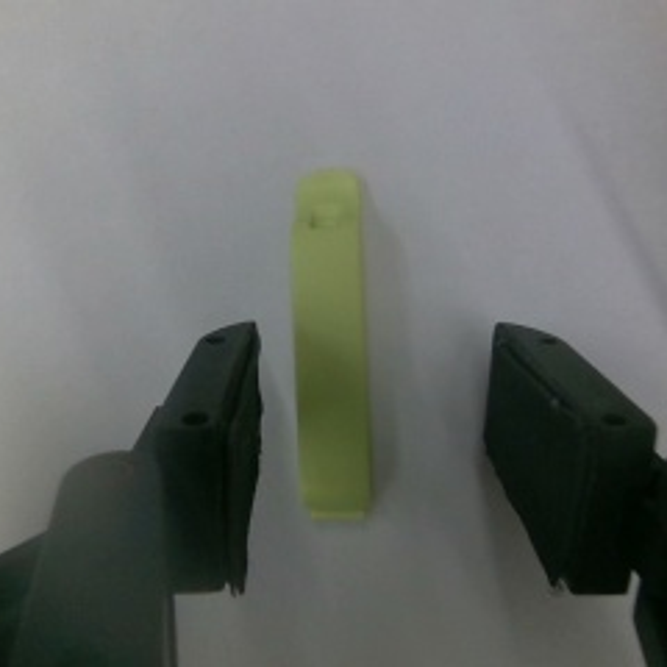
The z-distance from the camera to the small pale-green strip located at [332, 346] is 11 cm.
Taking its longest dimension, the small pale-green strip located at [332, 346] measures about 7 cm.
